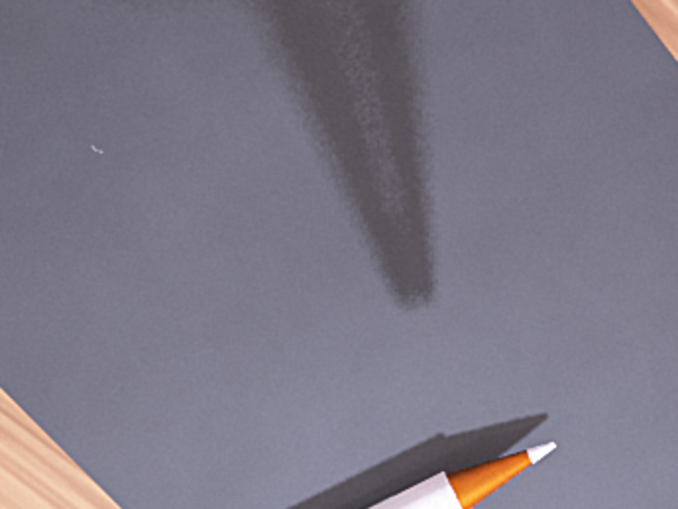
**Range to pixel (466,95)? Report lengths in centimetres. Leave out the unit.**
22.9

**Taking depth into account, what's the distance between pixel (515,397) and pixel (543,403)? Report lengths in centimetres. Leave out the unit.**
0.9

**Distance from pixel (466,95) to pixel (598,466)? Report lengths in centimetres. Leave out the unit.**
12.4

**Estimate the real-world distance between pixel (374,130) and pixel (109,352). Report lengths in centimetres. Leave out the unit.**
10.2

